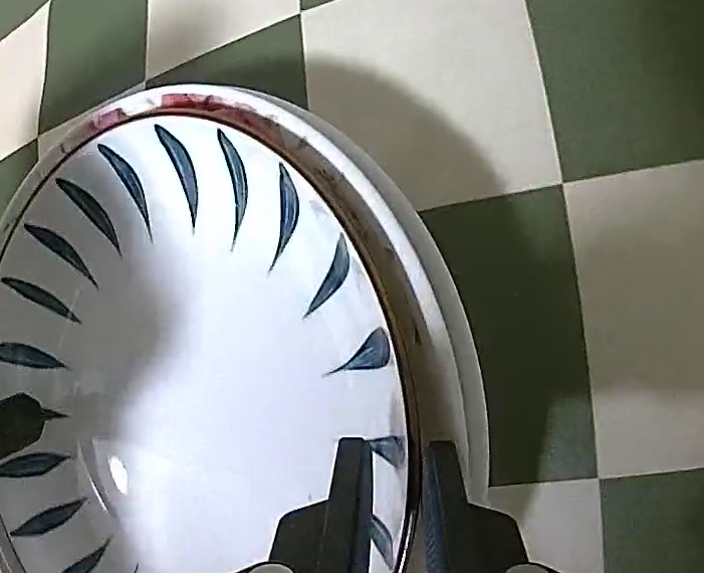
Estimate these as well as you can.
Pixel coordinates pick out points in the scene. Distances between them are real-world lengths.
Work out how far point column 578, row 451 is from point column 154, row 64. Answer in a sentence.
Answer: Point column 578, row 451 and point column 154, row 64 sit about 21.0 cm from each other.
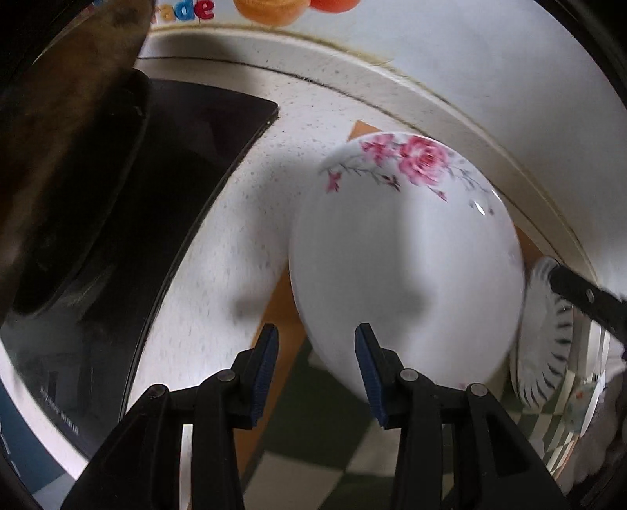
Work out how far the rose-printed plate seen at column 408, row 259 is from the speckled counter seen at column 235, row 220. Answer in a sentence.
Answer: The rose-printed plate seen at column 408, row 259 and the speckled counter seen at column 235, row 220 sit about 14.2 cm from each other.
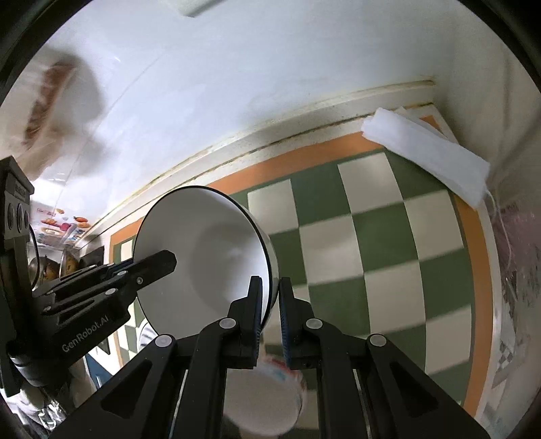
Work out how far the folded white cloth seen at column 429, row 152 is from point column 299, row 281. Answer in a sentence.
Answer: The folded white cloth seen at column 429, row 152 and point column 299, row 281 sit about 26.1 cm from each other.
